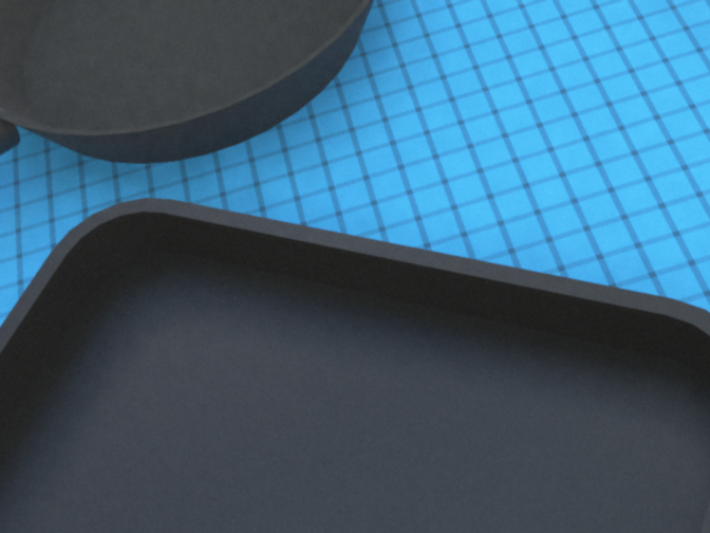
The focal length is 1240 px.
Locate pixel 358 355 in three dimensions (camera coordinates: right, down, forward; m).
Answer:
(0.002, 0.037, 0.511)

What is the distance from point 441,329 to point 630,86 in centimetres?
16.0

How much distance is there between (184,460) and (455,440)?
0.109 metres

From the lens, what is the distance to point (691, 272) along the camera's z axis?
1.658ft

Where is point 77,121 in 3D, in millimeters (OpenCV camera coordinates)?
(-142, -74, 638)

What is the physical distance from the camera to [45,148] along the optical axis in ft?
2.088

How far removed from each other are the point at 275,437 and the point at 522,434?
3.86 inches

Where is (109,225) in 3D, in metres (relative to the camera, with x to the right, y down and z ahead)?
(-0.109, -0.018, 0.551)

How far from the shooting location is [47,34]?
69.0 cm

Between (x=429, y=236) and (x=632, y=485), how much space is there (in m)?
0.151

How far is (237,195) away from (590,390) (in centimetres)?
20.0

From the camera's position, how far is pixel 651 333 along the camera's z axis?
1.543 ft

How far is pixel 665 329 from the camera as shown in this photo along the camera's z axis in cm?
46.5

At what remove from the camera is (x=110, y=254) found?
56.2 cm

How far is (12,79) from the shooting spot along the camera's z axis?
0.659 metres

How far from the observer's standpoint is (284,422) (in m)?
0.498

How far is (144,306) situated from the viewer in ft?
1.810

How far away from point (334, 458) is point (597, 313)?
0.116 meters
